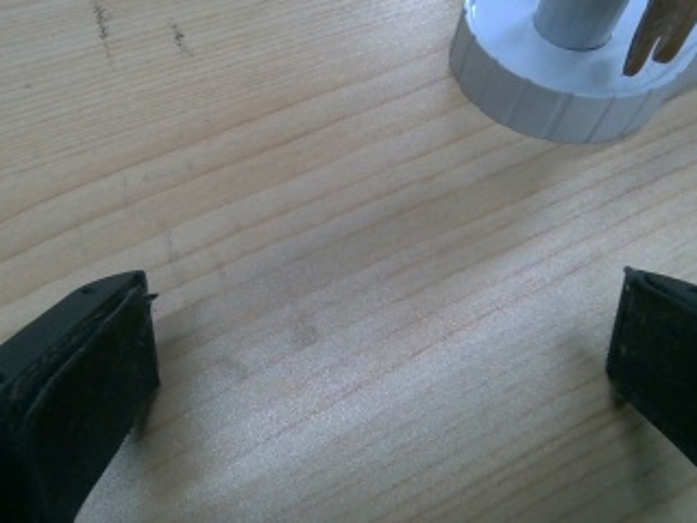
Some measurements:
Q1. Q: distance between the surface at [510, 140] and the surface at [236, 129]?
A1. approximately 71 millimetres

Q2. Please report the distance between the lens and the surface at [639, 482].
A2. approximately 87 millimetres

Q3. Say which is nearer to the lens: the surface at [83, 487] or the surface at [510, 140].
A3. the surface at [83, 487]

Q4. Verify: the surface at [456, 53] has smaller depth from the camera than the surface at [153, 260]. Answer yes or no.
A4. no

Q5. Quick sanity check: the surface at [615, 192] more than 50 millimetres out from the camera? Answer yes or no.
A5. yes

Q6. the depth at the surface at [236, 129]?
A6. approximately 122 millimetres

